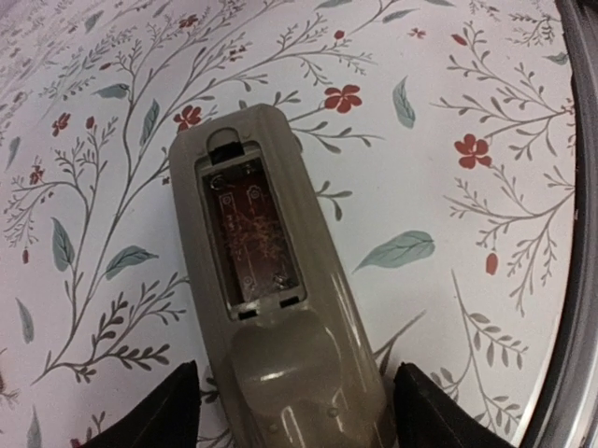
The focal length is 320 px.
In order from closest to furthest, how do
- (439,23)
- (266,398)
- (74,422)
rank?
1. (266,398)
2. (74,422)
3. (439,23)

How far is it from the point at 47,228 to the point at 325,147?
145mm

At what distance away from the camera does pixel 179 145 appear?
110mm

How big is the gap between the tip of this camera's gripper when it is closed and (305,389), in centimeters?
1.9

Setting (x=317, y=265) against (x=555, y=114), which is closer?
(x=317, y=265)

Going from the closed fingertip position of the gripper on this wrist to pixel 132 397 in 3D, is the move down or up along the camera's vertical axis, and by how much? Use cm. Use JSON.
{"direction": "down", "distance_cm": 1.8}

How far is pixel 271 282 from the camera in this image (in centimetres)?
9.2

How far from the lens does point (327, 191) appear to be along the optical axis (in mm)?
121

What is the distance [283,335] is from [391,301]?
0.04 meters

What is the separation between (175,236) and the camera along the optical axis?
0.397ft

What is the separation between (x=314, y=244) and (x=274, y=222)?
15 mm

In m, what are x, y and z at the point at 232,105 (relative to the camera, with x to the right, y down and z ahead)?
(-0.030, -0.054, 0.141)

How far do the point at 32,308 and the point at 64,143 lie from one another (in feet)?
0.31

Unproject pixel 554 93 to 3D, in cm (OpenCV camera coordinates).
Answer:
(14.6, -7.1, 13.0)

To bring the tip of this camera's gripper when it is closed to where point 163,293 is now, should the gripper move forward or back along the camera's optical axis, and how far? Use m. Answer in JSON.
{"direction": "forward", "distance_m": 0.020}

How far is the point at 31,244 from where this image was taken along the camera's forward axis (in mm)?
128

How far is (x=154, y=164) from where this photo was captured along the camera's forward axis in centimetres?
13.4

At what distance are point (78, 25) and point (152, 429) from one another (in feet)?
1.01

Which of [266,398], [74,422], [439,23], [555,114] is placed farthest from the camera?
[439,23]

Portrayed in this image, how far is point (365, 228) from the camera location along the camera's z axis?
4.53 inches

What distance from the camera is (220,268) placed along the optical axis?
0.09 metres

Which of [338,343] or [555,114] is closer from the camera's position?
[338,343]

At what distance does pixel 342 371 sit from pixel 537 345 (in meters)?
0.08

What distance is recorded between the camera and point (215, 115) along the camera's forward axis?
0.14m

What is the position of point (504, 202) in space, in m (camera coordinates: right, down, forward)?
(0.086, -0.007, 0.113)

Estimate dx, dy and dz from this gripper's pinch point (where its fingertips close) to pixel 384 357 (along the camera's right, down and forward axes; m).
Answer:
(0.030, -0.005, 0.005)
